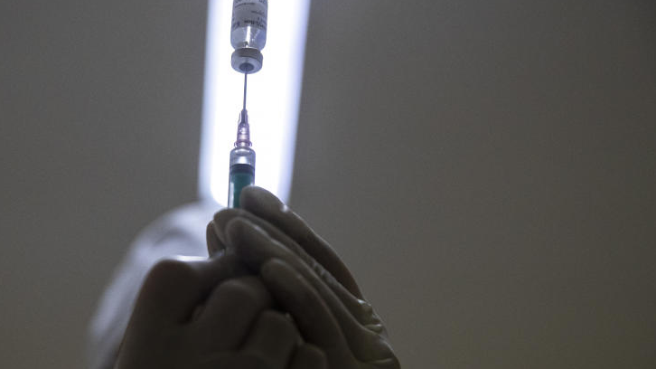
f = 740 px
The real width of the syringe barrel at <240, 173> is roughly 1.1 cm.
